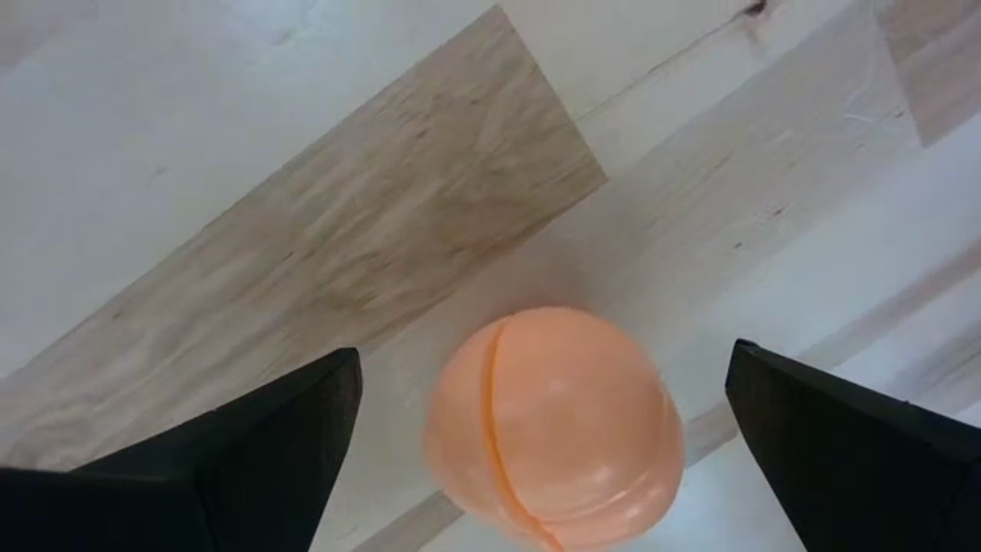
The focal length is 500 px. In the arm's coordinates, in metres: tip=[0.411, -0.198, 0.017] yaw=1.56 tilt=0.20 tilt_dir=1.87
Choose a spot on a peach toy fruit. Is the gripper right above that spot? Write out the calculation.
Peach toy fruit: pixel (554, 422)
Spot straight below the gripper: (541, 367)
Error right in the image ≈ -0.003 m
Error up in the image ≈ 0.000 m
Image right, in the arm's axes = (cos(yaw), sin(yaw)) = (cos(1.56), sin(1.56)) = (0.011, 1.000)
Image up, in the arm's axes = (-sin(yaw), cos(yaw)) = (-1.000, 0.011)
Move = error right × image right + error up × image up = -0.003 × (0.011, 1.000) + 0.000 × (-1.000, 0.011) = (0.000, -0.003) m
Goal = tip + move = (0.411, -0.198) + (0.000, -0.003) = (0.411, -0.201) m
Distance to move = √(0.000² + (-0.003)²) = 0.003 m
Lined up (within 0.02 m)? 0.003 < 0.02, so yes
